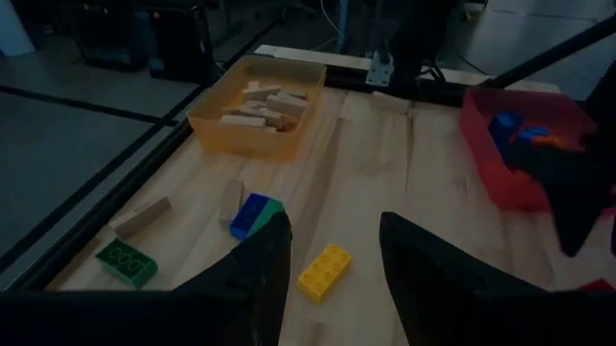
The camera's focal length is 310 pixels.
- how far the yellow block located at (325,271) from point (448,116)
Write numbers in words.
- Forty-four centimetres
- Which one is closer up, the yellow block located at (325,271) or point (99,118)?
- The yellow block located at (325,271)
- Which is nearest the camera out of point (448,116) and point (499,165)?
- Point (499,165)
